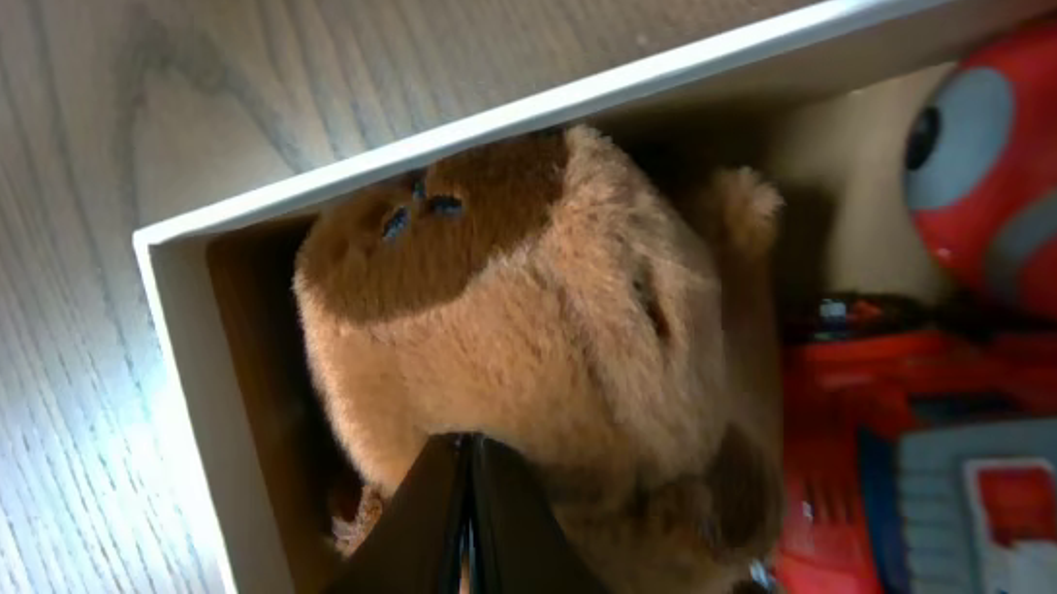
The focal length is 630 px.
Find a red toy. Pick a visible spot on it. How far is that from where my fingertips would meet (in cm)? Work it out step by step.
Where the fingertips would meet: at (466, 473), depth ≈ 9.5 cm
Red toy: at (1017, 150), depth ≈ 10.4 cm
Forward = object depth − fingertip depth = 10.4 − 9.5 = 0.9 cm
Right of the fingertips ≈ 9.2 cm
Down from the fingertips ≈ -5.0 cm
Straight-line distance = √(forward² + right² + down²) = √(0.9² + 9.2² + (-5.0)²) = 10.5 cm
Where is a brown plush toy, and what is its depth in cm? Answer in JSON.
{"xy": [512, 303], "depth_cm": 9.2}
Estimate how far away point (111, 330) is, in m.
0.204
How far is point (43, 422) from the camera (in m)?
0.210
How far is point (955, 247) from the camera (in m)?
0.117
